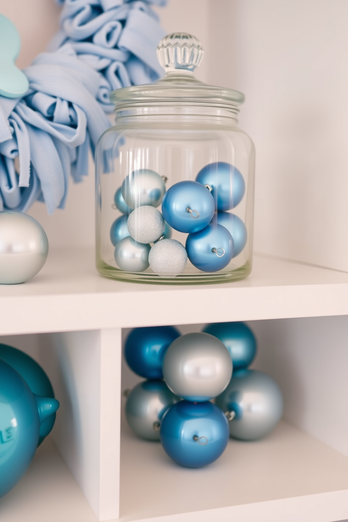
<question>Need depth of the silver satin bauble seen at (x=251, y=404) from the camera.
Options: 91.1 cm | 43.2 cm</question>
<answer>91.1 cm</answer>
